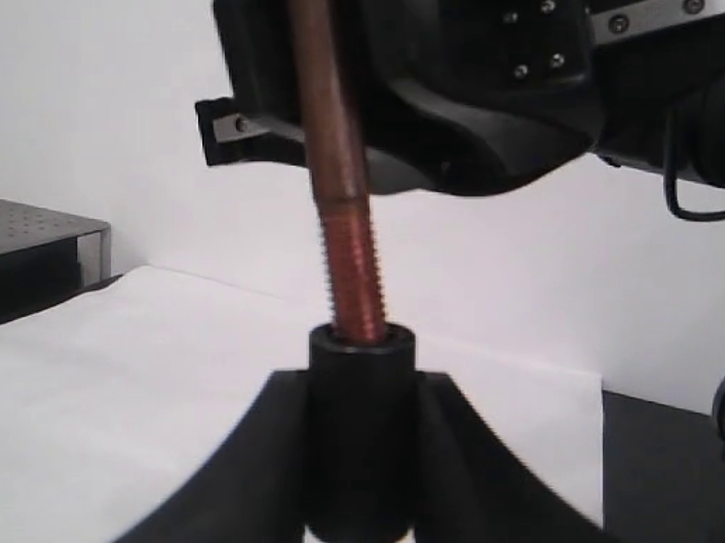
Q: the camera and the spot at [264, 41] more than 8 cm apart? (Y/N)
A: Y.
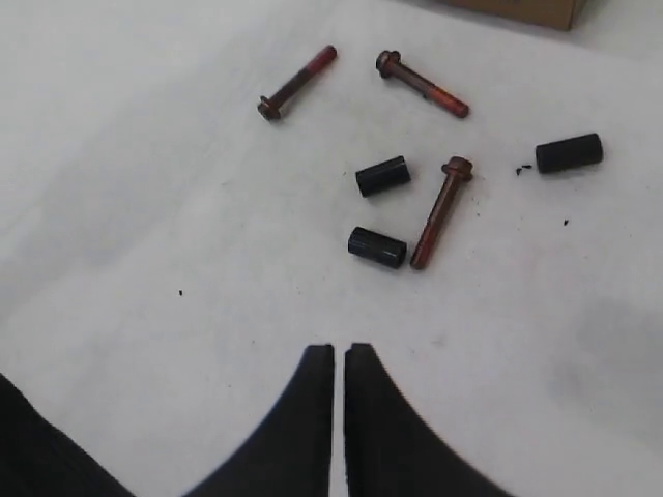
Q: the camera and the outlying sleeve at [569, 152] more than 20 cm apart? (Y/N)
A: Y.
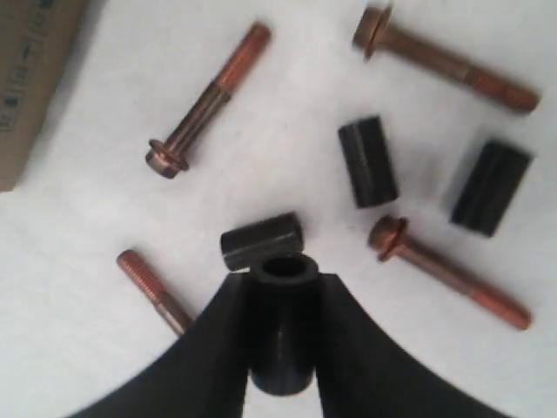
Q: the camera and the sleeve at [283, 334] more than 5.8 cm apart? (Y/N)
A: Y.
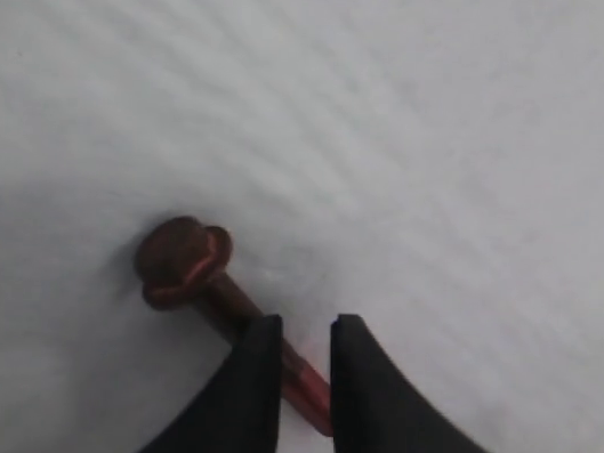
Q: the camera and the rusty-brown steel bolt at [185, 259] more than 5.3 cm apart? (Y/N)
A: Y.
